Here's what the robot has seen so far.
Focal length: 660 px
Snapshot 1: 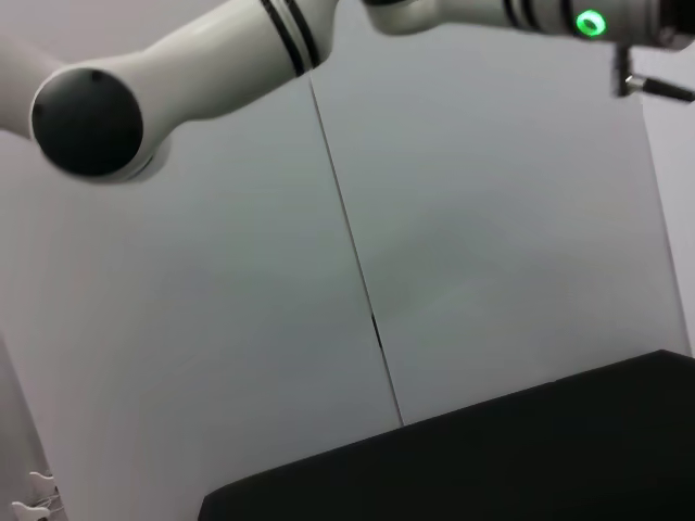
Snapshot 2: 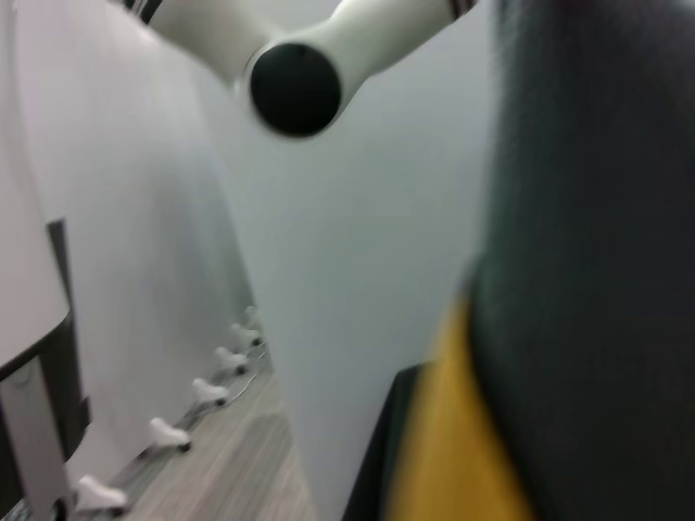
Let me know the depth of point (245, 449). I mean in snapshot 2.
2.771 m

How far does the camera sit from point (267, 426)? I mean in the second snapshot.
2.971 m

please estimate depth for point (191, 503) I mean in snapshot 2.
2.425 m

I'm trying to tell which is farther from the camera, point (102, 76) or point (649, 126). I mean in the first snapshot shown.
point (649, 126)

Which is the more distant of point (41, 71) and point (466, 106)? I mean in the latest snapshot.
point (41, 71)

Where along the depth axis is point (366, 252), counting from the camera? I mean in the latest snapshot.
0.812 m

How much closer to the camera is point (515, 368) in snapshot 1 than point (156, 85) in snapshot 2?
2.619 m

